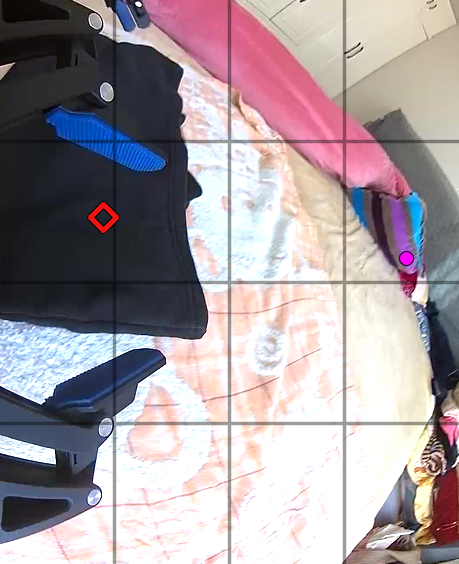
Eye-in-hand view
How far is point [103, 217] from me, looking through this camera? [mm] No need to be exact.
183
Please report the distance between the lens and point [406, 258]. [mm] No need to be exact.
1023
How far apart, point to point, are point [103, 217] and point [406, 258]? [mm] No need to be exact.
1213
